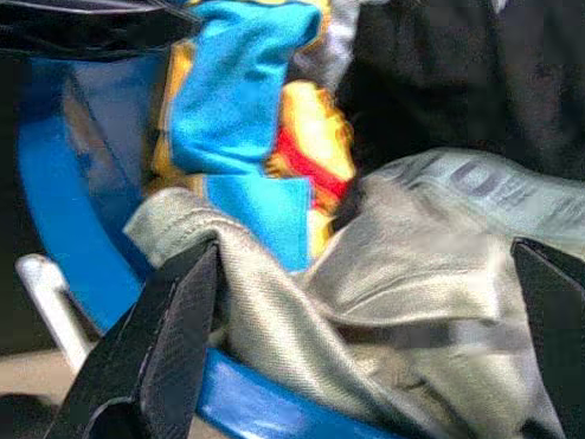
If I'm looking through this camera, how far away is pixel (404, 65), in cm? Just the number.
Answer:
19.4
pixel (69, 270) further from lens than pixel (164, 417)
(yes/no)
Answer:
Yes.
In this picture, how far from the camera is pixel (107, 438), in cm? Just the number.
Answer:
7.0
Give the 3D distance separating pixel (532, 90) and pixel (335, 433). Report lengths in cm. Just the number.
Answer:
15.7
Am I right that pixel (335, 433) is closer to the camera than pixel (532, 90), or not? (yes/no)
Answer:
Yes.
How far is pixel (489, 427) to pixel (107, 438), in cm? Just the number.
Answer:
7.2
